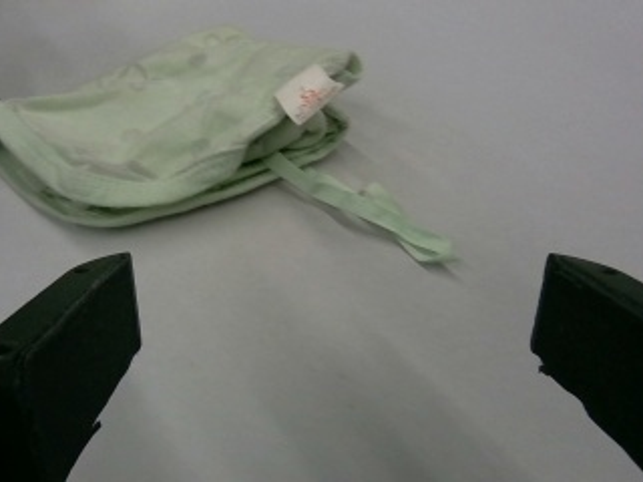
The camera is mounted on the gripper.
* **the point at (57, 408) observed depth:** 2.4 inches.
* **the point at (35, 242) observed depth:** 6.3 inches.
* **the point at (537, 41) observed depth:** 10.2 inches.
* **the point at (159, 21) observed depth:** 10.2 inches.
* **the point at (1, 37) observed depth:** 9.6 inches.
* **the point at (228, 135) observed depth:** 6.4 inches.
